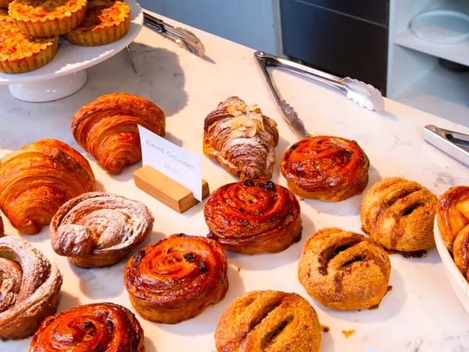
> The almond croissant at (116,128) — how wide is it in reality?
roughly 103 millimetres
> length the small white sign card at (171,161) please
roughly 94 millimetres
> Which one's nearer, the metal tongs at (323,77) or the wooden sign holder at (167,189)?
the wooden sign holder
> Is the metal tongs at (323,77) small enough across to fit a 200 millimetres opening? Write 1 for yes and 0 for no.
1
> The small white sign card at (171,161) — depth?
roughly 985 millimetres
